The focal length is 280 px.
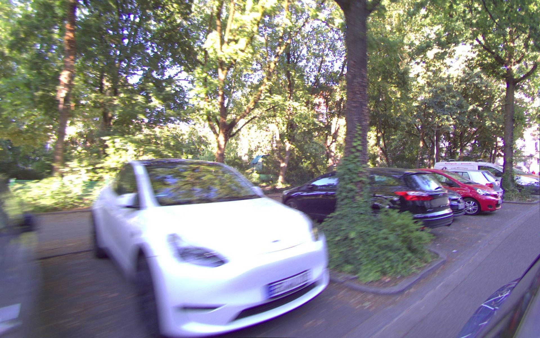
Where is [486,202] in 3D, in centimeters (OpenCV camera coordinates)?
(689, 110, 874)

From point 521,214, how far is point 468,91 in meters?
22.1

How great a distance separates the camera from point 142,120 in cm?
1230

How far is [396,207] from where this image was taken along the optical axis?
18.5ft

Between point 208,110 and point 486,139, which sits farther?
point 486,139

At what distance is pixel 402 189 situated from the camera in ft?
18.5

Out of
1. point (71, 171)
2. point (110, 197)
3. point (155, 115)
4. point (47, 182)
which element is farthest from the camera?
point (155, 115)

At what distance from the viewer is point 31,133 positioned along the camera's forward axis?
2191cm

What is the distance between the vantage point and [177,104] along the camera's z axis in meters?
15.0

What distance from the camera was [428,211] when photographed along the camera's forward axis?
5.52 metres

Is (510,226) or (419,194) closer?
(419,194)

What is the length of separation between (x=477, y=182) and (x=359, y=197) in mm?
7182

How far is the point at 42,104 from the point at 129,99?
4675mm

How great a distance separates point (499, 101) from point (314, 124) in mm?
18929

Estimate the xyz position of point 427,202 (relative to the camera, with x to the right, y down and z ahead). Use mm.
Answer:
(3070, 663, 5306)

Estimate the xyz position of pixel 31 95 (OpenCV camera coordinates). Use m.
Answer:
(-10.35, -2.99, 12.30)

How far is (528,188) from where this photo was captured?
12478 mm

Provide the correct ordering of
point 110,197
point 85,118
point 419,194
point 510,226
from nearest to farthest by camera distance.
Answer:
point 110,197 < point 419,194 < point 510,226 < point 85,118

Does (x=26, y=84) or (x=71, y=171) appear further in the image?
(x=26, y=84)

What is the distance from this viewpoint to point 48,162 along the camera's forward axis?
450 inches

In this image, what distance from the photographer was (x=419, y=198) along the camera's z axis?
544 centimetres

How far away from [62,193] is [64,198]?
0.20 meters

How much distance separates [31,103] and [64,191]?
22.6ft
